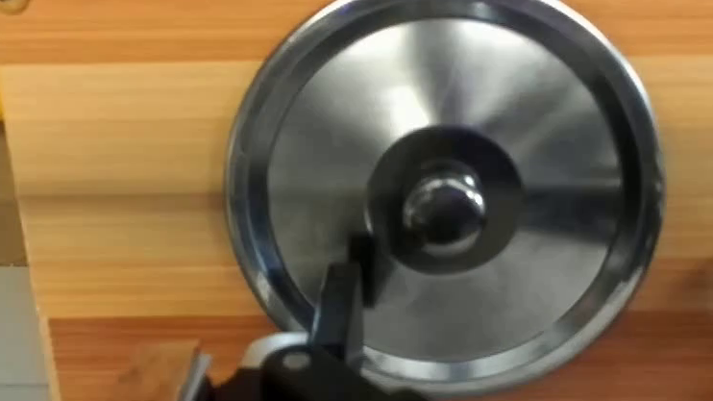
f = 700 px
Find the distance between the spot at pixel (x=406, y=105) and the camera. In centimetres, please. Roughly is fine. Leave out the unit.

16

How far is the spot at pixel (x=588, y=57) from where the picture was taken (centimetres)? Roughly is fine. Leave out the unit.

15

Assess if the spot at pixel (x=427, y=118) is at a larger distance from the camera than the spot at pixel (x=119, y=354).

No

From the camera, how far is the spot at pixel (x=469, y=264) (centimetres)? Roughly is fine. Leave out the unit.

16

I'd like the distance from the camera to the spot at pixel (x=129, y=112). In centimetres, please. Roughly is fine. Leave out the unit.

17

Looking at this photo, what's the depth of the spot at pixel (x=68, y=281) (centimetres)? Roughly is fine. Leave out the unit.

18

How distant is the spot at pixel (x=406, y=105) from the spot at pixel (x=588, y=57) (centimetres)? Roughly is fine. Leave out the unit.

4

